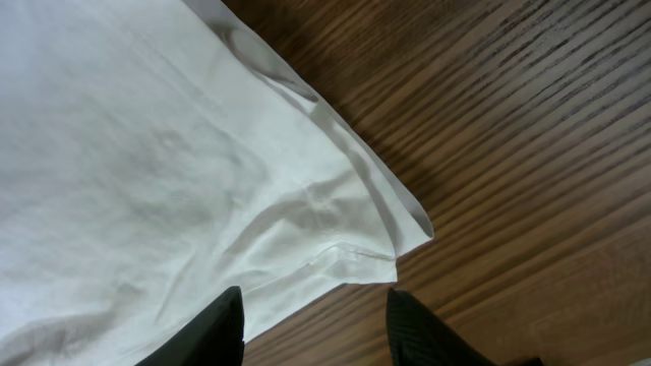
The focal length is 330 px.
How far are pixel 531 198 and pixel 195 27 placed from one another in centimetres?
16.8

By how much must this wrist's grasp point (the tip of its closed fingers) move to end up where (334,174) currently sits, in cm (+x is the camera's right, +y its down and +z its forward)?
(0.6, -3.8, 5.6)

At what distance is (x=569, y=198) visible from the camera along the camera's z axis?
16.2cm

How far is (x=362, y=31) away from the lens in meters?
0.121

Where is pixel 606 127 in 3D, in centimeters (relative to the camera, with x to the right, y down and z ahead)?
(12.4, -2.4, 14.3)

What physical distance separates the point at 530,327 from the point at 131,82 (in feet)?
0.877

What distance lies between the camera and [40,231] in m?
0.165

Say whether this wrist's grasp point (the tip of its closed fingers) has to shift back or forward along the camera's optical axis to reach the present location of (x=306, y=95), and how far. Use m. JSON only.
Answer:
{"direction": "forward", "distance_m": 0.038}

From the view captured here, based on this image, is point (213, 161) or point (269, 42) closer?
point (269, 42)

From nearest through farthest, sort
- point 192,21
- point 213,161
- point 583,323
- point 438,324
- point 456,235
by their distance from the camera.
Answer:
point 438,324 < point 192,21 < point 213,161 < point 456,235 < point 583,323

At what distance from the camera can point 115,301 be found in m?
0.193

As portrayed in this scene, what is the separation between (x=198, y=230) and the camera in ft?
0.548

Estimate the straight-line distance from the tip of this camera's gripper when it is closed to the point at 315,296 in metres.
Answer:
0.104

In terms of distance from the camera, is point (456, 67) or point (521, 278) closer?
point (456, 67)

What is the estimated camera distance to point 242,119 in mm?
137

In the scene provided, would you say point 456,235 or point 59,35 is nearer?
point 59,35

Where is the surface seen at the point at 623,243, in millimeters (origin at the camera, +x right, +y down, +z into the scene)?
(165, 34, 179)

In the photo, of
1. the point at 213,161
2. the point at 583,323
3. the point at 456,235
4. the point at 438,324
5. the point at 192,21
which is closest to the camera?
the point at 438,324

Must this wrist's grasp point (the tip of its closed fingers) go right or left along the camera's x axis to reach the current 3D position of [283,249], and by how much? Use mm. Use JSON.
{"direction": "left", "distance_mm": 21}

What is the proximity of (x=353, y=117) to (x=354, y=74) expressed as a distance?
0.058 feet

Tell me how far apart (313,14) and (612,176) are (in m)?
0.158

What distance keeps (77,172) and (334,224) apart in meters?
0.121

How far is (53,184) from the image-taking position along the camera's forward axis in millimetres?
151

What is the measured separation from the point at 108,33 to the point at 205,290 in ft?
0.450

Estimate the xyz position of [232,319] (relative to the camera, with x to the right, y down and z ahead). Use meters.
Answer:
(-0.022, 0.034, 0.081)

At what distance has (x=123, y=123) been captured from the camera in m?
0.137

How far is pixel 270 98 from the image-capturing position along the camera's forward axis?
0.133 m
